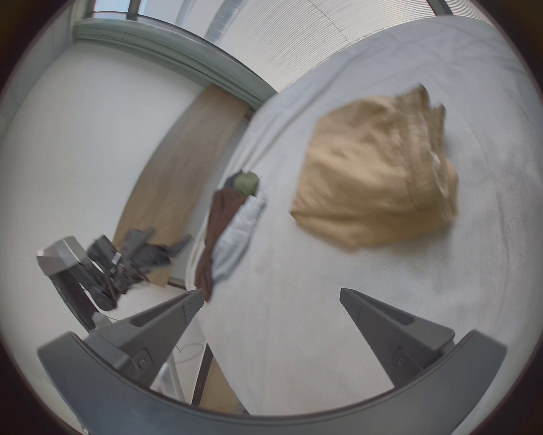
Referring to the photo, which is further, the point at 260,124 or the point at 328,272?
the point at 260,124

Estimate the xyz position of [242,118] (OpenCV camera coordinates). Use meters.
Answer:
(-0.231, -0.807, 1.044)

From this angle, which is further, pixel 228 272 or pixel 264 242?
pixel 228 272

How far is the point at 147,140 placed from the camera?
0.718 metres

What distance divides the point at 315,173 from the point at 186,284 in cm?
89.2

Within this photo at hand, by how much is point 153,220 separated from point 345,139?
95.3 centimetres

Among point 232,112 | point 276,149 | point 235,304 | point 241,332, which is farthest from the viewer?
point 232,112

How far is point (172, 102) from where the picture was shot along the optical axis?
0.791 m

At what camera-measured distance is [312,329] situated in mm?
169

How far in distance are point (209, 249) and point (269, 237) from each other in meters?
0.257

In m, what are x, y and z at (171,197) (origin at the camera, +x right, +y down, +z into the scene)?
(-0.594, -0.118, 0.770)

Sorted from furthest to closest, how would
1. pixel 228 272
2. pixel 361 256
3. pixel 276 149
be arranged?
pixel 276 149 → pixel 228 272 → pixel 361 256

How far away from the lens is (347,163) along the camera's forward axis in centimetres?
16.3

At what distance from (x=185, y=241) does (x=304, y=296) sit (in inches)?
9.98

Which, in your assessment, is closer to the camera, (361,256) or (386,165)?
(386,165)

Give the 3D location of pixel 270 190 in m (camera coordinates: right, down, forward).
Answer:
(-0.001, -0.074, 0.398)

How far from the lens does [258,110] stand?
1066 millimetres

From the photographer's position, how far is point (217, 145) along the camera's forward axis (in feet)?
3.071

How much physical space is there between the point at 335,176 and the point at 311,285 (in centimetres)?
15.8

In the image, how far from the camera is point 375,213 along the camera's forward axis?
0.453 feet

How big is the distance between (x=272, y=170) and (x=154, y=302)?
1030 mm

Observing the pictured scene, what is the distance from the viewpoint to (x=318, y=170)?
21.3cm

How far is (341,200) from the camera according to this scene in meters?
0.171
